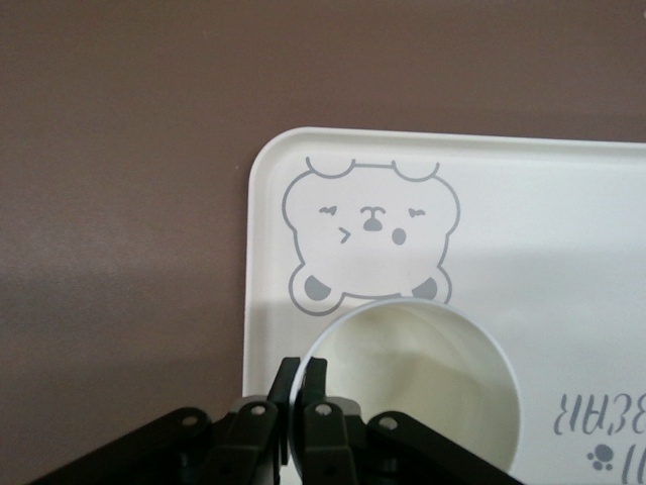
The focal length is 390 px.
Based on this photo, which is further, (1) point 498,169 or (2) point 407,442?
(1) point 498,169

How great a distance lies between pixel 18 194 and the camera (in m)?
0.217

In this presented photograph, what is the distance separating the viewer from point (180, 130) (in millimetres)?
224

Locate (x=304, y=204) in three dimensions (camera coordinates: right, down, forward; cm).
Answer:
(-1.2, -2.4, 22.4)

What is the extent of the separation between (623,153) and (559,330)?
0.114 m

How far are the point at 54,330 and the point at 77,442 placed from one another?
0.062m

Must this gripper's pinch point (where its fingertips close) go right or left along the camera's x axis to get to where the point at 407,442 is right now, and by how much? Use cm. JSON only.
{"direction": "right", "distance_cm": 3.1}

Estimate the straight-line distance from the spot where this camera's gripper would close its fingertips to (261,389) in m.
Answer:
0.060

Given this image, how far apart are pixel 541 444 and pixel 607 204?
0.149 m

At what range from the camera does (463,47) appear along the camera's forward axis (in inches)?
9.36

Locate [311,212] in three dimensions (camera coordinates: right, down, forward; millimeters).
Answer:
(-8, -20, 224)

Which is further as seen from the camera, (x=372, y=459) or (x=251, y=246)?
(x=251, y=246)

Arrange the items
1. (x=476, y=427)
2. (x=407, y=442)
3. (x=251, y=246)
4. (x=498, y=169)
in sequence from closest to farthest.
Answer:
(x=407, y=442) < (x=476, y=427) < (x=251, y=246) < (x=498, y=169)

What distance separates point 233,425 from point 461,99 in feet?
0.713

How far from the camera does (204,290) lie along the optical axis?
0.725ft

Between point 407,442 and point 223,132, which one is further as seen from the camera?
point 223,132

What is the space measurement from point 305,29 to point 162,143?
0.108 metres

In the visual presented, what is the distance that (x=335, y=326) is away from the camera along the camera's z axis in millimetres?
173

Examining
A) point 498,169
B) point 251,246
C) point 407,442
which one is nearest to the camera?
point 407,442

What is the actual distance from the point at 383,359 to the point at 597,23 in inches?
9.71

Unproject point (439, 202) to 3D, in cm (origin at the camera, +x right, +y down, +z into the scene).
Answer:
(6.7, -2.6, 23.0)

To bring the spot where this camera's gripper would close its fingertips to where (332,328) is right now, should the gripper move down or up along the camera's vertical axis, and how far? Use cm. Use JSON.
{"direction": "up", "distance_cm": 2.6}

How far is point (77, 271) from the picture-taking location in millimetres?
217

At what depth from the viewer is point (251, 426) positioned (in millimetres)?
109

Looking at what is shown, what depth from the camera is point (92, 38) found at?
0.734 feet

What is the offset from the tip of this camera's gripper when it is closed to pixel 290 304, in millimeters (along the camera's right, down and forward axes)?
(-10, -30, 56)

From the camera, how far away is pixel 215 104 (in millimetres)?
226
